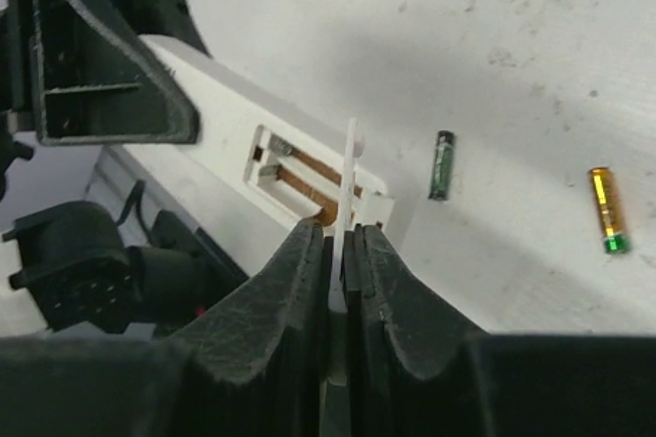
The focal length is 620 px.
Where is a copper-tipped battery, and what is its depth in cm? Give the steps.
Position in the image: (600, 175)
Edges: (598, 168), (618, 252)
Span in pixels = √((618 − 598)² + (252 − 168)²) = 86 px
Actual span ≈ 4.2 cm
Distance from the camera = focal length × actual span ÷ span in pixels = 620 × 4.2 ÷ 86 = 30.3 cm
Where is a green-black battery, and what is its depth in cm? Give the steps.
Position in the image: (444, 149)
Edges: (438, 199), (446, 130)
Span in pixels = √((446 − 438)² + (199 − 130)²) = 69 px
Actual span ≈ 4.3 cm
Distance from the camera = focal length × actual span ÷ span in pixels = 620 × 4.3 ÷ 69 = 38.6 cm
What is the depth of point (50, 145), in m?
0.270
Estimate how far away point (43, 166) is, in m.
0.722
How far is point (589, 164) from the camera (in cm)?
32.3
